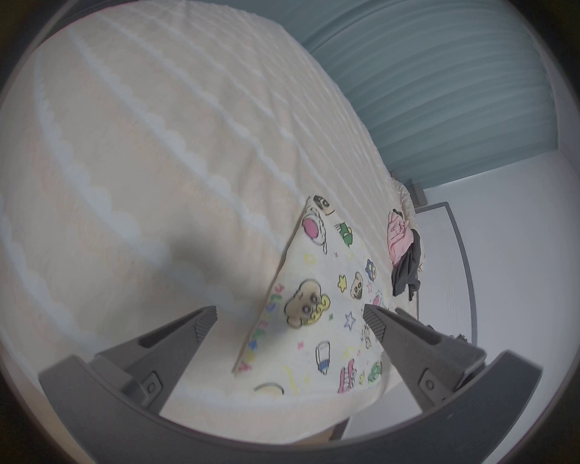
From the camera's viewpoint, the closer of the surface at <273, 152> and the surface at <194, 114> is the surface at <194, 114>.
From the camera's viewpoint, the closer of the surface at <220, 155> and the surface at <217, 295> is the surface at <217, 295>.
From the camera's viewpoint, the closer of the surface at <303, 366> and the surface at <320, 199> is the surface at <303, 366>.
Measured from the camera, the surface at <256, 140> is 170mm away.
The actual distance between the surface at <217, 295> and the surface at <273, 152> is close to 173mm.
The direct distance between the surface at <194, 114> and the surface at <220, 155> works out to 54mm.
